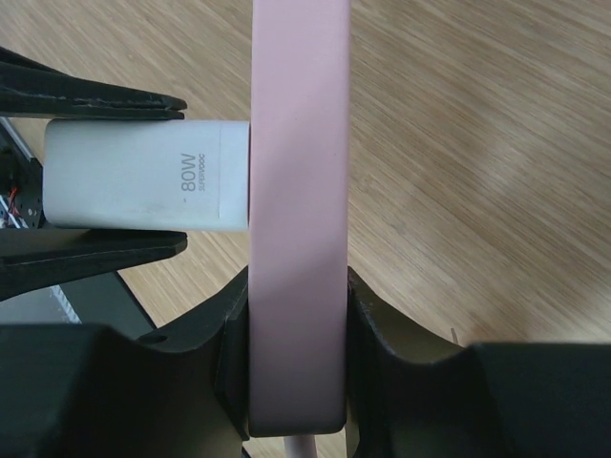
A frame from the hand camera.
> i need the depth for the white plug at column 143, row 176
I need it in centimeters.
It's 9.9 cm away.
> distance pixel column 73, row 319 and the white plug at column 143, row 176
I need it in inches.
Somewhere around 18.3 in.
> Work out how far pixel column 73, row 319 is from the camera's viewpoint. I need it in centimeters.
Its depth is about 46.8 cm.
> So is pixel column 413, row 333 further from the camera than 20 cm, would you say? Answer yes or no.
no
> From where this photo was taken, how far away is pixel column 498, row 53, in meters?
Estimated at 0.182 m.
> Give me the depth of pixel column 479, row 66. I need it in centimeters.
Maybe 18.7 cm.
